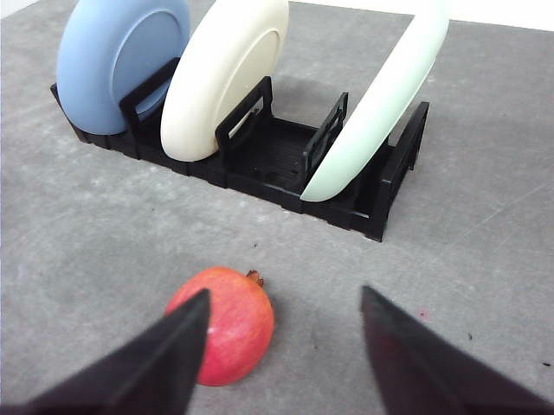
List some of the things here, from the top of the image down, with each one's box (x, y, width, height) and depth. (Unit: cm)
blue plate: [57, 0, 133, 135]; 36.8 cm
cream plate: [160, 0, 128, 162]; 31.0 cm
black dish rack: [72, 58, 356, 183]; 44.6 cm
red pomegranate: [164, 266, 110, 120]; 25.6 cm

